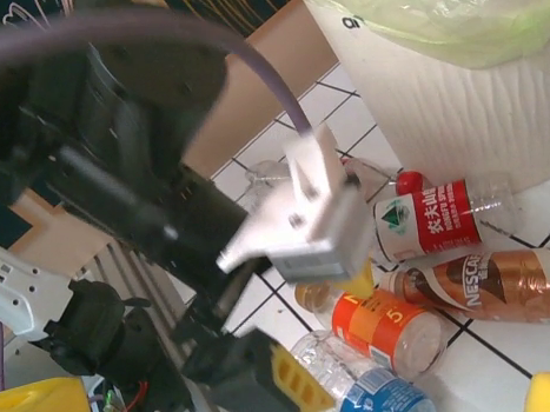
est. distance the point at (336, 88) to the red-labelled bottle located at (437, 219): 40.9 centimeters.
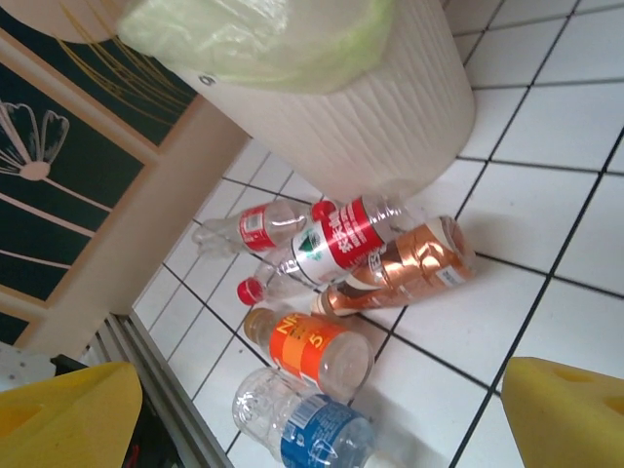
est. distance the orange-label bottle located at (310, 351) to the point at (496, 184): 23.6 centimeters.
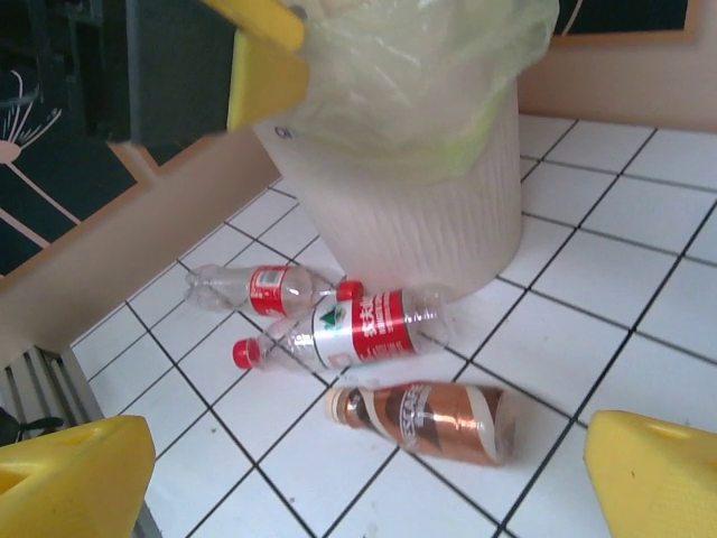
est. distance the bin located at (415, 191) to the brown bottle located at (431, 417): 17.4 centimeters.
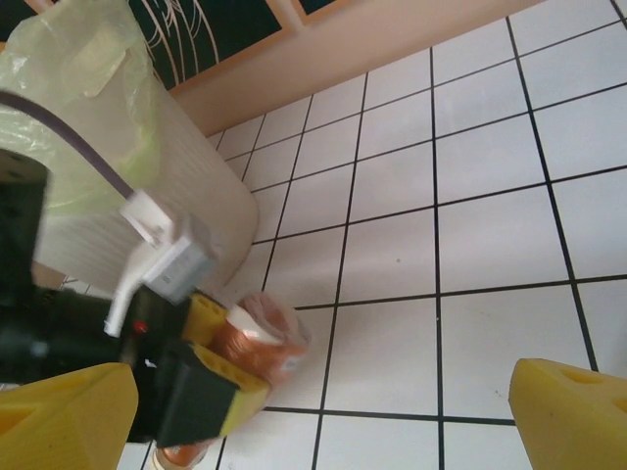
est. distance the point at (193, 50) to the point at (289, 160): 25.7 centimeters.
